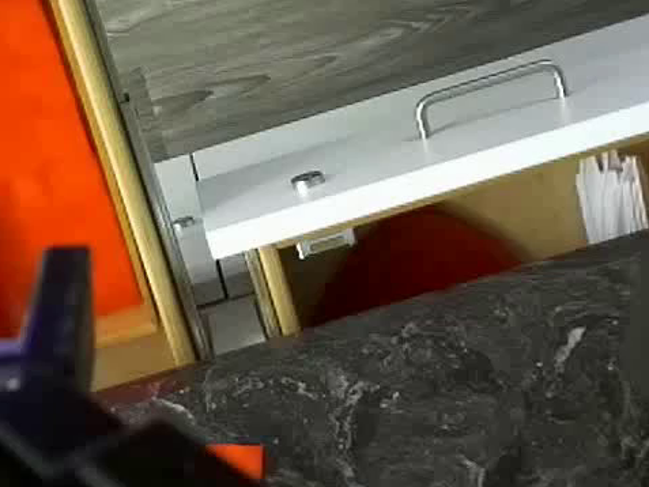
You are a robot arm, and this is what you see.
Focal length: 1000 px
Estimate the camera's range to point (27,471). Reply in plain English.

The scene depth at point (27,471) is 10.2 centimeters.

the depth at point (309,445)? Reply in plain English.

The camera is separated from point (309,445) by 63.6 centimeters.

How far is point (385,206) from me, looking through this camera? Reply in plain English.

Along the camera's viewing axis, point (385,206) is 66.4 centimeters out.

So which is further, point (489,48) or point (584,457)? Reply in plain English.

Of point (489,48) and point (584,457), the more distant from the viewpoint is point (489,48).

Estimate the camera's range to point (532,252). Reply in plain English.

Along the camera's viewing axis, point (532,252) is 77.4 centimeters out.

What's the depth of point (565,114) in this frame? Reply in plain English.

The distance between the camera and point (565,114) comes out to 70.1 centimeters.

